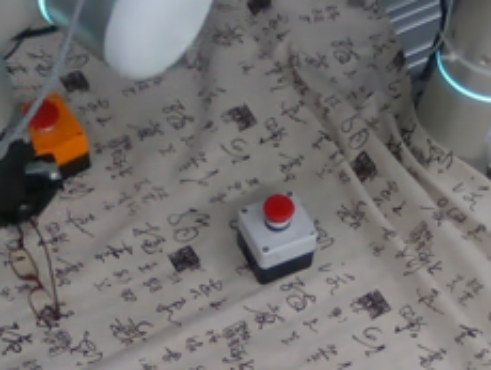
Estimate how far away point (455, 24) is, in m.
1.038
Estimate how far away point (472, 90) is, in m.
1.076
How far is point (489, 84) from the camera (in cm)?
105.9
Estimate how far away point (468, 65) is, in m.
1.052
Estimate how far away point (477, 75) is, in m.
1.056
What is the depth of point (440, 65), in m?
1.098
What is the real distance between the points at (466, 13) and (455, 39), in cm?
3.9
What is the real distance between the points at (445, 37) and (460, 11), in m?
0.053
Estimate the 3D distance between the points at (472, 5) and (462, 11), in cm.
2.1
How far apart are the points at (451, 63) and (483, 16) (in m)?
0.085
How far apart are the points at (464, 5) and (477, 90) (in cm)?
9.9
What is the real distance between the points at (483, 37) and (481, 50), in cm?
1.7
